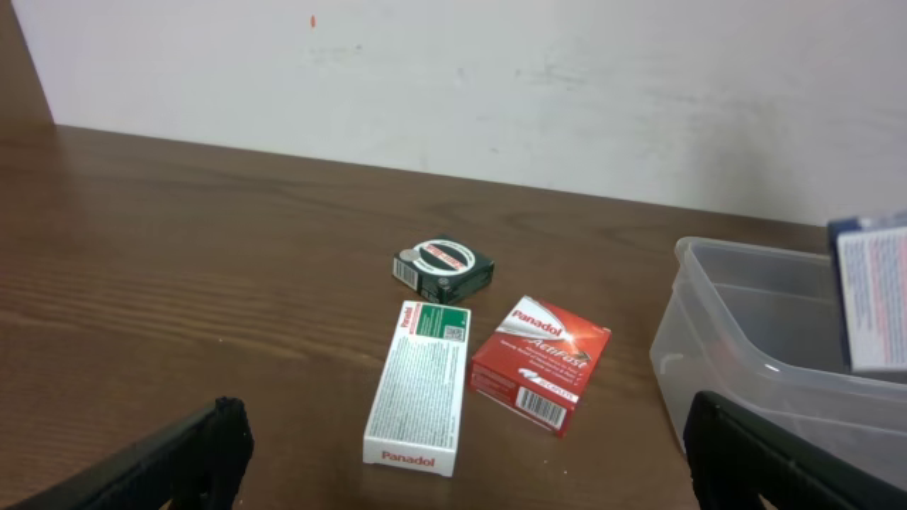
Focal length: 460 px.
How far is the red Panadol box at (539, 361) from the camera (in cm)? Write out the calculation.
Physical size ≈ 6.7 cm
Edge pixels: (490, 338), (585, 383)
Size in pixels = √((585 - 490)² + (383 - 338)²) = 105 px
Depth = focal length · physical size / size in pixels = 460 · 6.7 / 105 = 29.4 cm
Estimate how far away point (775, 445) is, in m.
0.070
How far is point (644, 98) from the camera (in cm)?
54.1
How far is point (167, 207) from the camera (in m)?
0.462
